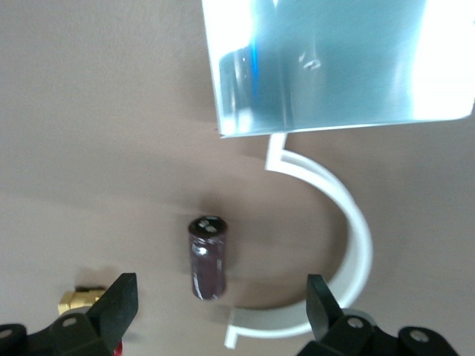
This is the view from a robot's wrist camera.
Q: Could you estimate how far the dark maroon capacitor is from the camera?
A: The depth at the dark maroon capacitor is 21.5 centimeters.
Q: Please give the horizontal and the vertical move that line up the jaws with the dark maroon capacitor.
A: To center the dark maroon capacitor on the tool axis, the gripper moves 1.3 centimeters left and 0.2 centimeters up.
